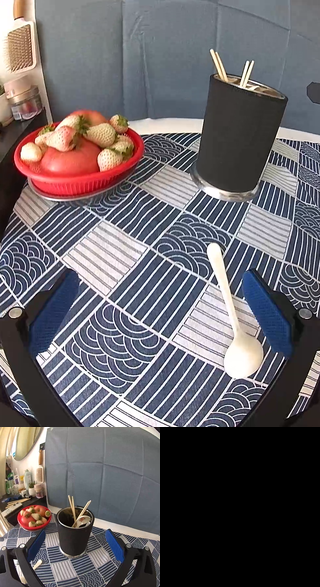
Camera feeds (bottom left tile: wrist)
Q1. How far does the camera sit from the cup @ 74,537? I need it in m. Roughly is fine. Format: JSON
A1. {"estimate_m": 0.18}

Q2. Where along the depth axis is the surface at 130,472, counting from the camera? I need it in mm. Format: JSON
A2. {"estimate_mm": 267}

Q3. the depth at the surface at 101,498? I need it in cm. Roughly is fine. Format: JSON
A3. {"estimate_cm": 38}

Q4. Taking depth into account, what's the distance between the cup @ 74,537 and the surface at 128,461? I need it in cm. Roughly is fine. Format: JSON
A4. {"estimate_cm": 38}

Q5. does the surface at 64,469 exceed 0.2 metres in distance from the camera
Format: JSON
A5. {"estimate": true}

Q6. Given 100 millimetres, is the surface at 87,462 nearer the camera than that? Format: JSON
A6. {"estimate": false}

